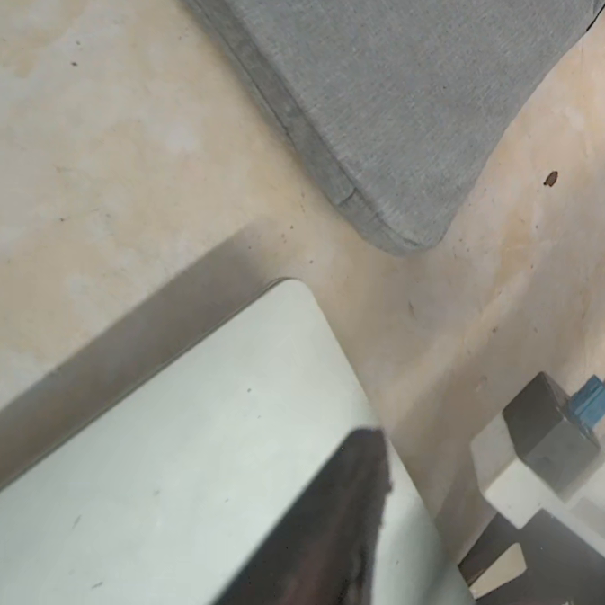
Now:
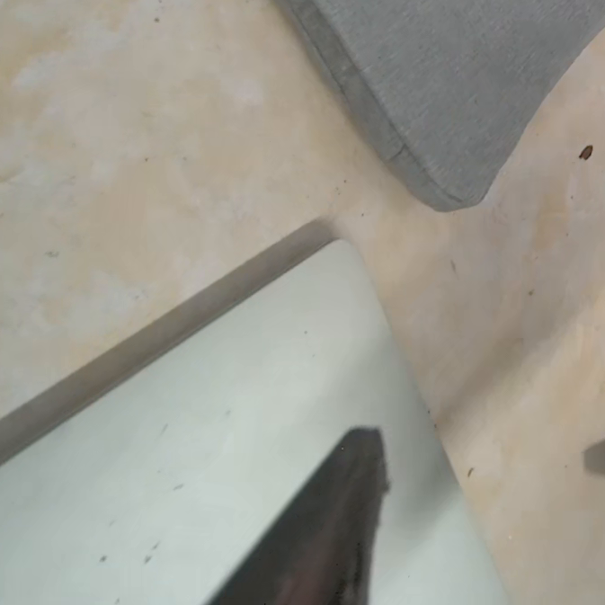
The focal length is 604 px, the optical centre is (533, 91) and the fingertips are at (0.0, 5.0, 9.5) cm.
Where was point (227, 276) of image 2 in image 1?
[154, 341]
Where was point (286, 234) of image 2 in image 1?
[224, 289]
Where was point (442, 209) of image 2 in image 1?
[398, 253]
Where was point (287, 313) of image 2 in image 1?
[226, 371]
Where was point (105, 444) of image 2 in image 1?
[10, 544]
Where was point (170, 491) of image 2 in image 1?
[87, 591]
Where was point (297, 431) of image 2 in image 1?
[242, 503]
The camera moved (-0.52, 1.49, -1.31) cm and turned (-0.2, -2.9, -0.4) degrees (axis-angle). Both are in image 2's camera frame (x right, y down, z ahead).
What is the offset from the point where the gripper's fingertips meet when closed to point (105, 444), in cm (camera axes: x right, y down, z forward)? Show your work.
Match in image 1: (10, 544)
Lens distortion: small
Corrected for the turn = (10, 544) rotated by (0.2, 2.9, 0.4) degrees = (60, 519)
Parallax in y = 519 − 444 = 75 px
Pixels from centre = 519 − 91 = 428 px
Depth = (focal length × move down − pixels from centre × move ahead) / parallax = (604 × 1.49 − 428 × (-1.31)) / 75 = (899.96 − (-560.68)) / 75 = 1460.64 / 75 = 19.5 cm
Right of the camera ≈ -13.9 cm
Down from the camera ≈ 10.7 cm
From the fingertips = (right, down, depth) − fingertips = (-13.9, 10.7, 19.5) − (0.0, 5.0, 9.5) = (-13.9, 5.7, 10.0) cm
Is that point where the fingertips would close? no
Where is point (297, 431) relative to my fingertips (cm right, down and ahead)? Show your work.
Match in image 1: (242, 503)
Lens distortion: small
Corrected for the turn = (242, 503) rotated by (0.2, 2.9, 0.4) degrees = (277, 489)
Parallax in y = 489 − 431 = 58 px
Pixels from centre = 489 − 91 = 398 px
Depth = (focal length × move down − pixels from centre × move ahead) / parallax = (604 × 1.49 − 398 × (-1.31)) / 58 = (899.96 − (-521.38)) / 58 = 1421.34 / 58 = 24.5 cm
Right of the camera ≈ -9.7 cm
Down from the camera ≈ 12.9 cm
From the fingertips = (right, down, depth) − fingertips = (-9.7, 12.9, 24.5) − (0.0, 5.0, 9.5) = (-9.7, 7.9, 15.0) cm
Is that point where the fingertips would close? no
